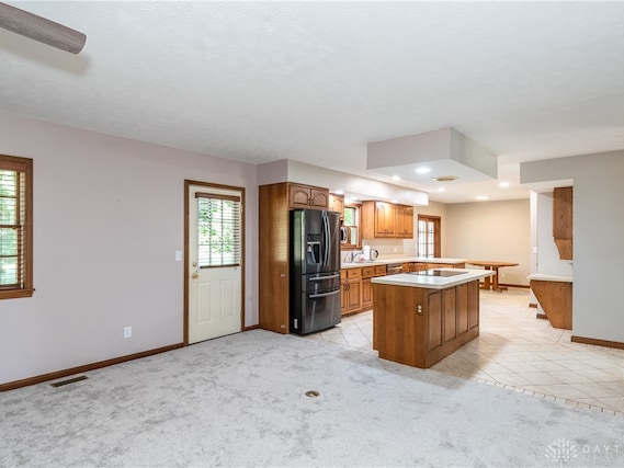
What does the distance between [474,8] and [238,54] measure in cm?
129

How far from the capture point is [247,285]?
17.6 feet

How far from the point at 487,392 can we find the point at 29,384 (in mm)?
4118

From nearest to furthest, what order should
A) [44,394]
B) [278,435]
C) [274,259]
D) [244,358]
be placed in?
[278,435]
[44,394]
[244,358]
[274,259]

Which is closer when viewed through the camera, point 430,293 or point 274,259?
point 430,293

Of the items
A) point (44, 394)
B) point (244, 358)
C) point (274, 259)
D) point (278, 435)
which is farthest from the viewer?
point (274, 259)

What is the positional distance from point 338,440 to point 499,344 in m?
3.06

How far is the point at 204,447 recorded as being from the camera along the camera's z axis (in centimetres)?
236

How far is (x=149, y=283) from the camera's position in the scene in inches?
167

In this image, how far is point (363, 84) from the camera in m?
2.61

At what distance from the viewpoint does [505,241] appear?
10.1 meters

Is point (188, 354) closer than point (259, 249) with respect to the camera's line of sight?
Yes

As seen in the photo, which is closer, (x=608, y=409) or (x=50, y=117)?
(x=608, y=409)

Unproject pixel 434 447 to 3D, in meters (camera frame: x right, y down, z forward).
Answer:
(0.79, 1.38, 2.34)

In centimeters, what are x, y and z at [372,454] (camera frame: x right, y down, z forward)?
(38, 138, 227)

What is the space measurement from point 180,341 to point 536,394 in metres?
3.84

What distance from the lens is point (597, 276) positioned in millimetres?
4481

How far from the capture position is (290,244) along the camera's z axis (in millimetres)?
5105

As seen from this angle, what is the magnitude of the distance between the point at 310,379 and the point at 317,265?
1.96 metres

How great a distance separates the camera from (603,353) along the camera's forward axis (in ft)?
13.8

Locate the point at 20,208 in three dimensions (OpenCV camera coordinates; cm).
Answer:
(-267, -23, 336)

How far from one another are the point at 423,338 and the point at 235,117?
283cm

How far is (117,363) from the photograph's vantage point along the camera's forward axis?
3.93 meters
